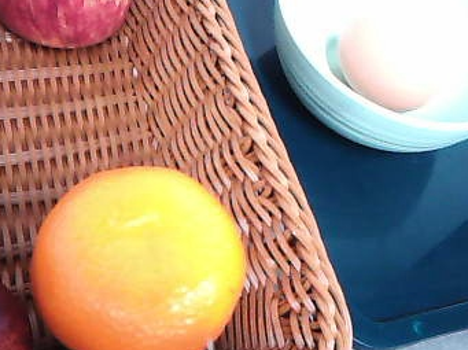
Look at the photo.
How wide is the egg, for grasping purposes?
7.0cm
